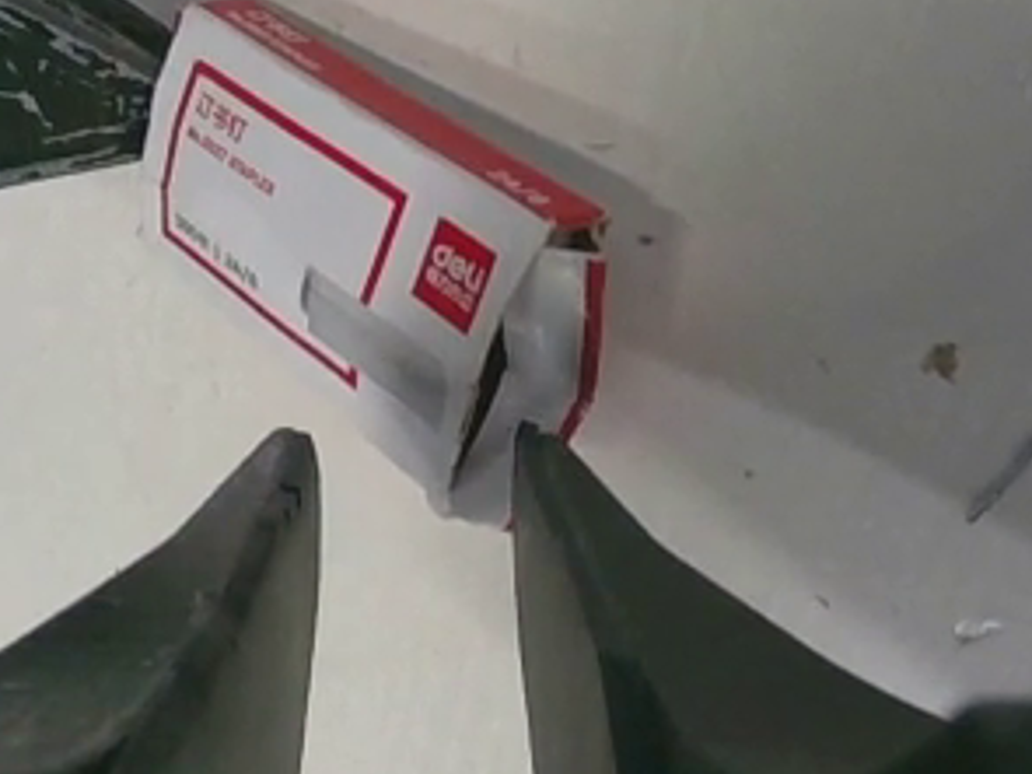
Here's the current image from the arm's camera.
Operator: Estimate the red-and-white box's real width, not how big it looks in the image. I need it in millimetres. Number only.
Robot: 35
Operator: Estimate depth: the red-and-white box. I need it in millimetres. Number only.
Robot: 156
